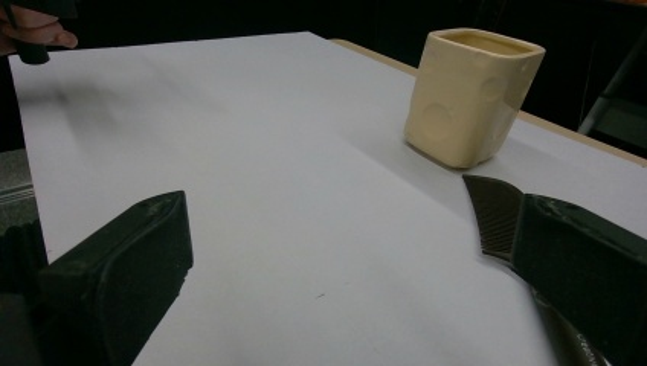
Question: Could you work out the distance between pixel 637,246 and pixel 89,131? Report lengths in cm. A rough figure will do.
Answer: 38 centimeters

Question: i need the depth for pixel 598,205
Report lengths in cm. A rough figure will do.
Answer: 29 centimeters

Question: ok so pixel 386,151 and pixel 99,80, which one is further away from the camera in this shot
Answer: Pixel 99,80

